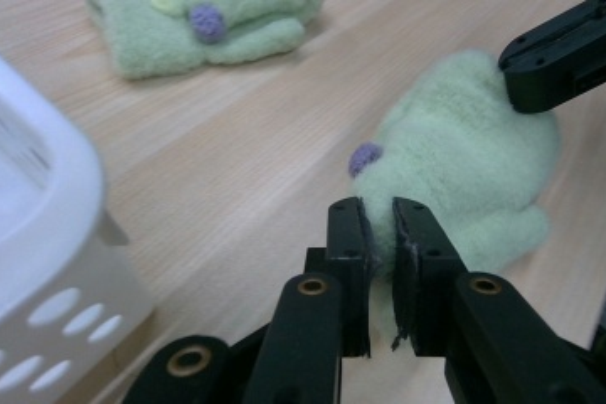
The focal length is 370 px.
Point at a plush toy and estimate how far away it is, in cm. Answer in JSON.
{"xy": [169, 36], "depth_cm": 16.7}
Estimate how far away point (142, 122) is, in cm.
15.9
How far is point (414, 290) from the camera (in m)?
0.076
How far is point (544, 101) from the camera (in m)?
0.125
